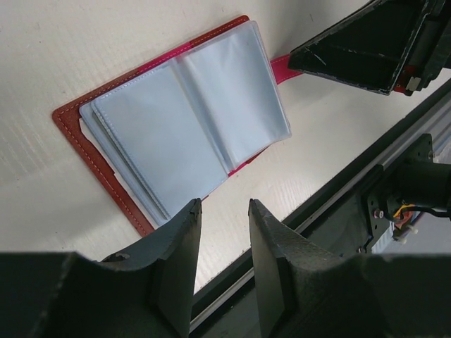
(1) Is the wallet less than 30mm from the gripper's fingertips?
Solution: no
